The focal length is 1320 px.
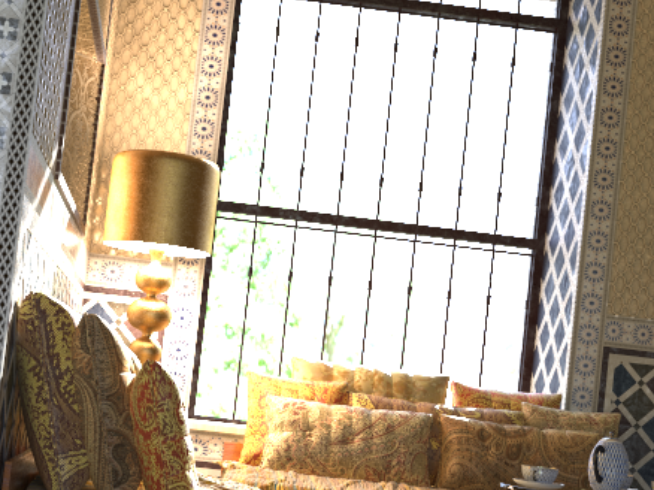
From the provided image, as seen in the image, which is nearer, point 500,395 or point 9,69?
point 9,69

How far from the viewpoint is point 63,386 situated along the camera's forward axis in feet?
17.3

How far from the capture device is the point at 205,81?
9.91 metres

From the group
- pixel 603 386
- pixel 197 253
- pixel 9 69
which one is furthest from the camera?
pixel 603 386

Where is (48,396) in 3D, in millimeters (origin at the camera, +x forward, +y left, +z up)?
(5238, 1121, -610)

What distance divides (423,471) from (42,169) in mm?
4345

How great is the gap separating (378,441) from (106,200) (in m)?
2.69

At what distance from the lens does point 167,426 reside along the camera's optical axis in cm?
519

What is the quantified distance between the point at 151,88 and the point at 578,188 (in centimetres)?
337

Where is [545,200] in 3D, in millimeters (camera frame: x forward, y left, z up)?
(11155, -1803, 356)

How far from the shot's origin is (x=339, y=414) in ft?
29.7

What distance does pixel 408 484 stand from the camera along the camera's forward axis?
29.7 feet

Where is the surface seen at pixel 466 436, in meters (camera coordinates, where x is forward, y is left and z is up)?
(9.14, -0.96, -1.33)

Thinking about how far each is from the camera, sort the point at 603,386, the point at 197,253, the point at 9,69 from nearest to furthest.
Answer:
the point at 9,69 < the point at 197,253 < the point at 603,386

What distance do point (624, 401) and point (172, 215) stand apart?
3811 mm

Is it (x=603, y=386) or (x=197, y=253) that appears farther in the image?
(x=603, y=386)

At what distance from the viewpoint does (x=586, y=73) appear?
10.6 m

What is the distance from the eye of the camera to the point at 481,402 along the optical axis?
9.73m

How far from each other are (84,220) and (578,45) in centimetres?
453

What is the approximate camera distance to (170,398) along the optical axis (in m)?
5.21

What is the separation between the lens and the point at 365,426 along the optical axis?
9.04m

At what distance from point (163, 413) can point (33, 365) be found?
572 mm
